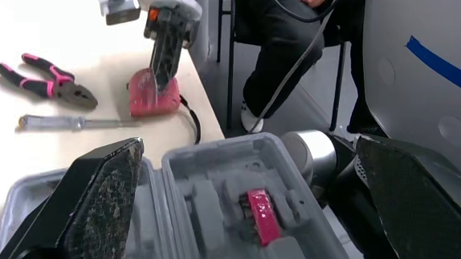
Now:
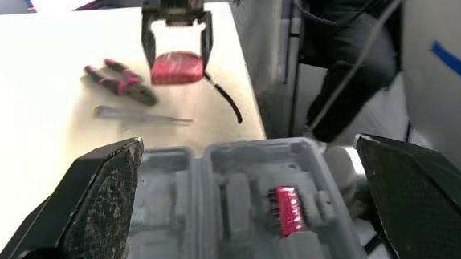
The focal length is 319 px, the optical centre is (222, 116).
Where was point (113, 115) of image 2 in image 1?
[44, 126]
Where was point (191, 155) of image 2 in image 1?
[149, 167]
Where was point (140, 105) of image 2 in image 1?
[78, 109]
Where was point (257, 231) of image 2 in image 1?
[234, 244]
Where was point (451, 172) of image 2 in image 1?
on the gripper
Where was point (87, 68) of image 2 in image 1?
[0, 67]
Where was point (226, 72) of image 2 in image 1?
hidden
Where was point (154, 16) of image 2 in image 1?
moved
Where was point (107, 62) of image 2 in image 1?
[25, 58]
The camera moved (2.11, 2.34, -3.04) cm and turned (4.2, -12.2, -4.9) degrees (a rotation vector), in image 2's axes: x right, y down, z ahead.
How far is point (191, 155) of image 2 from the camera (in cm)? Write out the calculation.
Same point in image 1: (149, 167)
Lens distortion: small
Corrected for the turn = (149, 167) rotated by (-4.2, 12.2, 4.9) degrees = (213, 186)
Parallax in y = 186 - 155 = 31 px
Pixels from centre = 186 - 116 = 70 px
Depth = (focal length · move down - pixels from centre · move ahead) / parallax = (319 · 2.34 - 70 · (-3.04)) / 31 = (746.46 - (-212.8)) / 31 = 959.26 / 31 = 30.9 cm
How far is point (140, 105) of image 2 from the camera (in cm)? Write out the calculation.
Same point in image 1: (78, 109)
Lens distortion: small
Corrected for the turn = (78, 109) rotated by (-4.2, 12.2, 4.9) degrees = (154, 123)
Parallax in y = 123 - 105 = 18 px
Pixels from centre = 123 - 116 = 7 px
Depth = (focal length · move down - pixels from centre · move ahead) / parallax = (319 · 2.34 - 7 · (-3.04)) / 18 = (746.46 - (-21.28)) / 18 = 767.74 / 18 = 42.7 cm
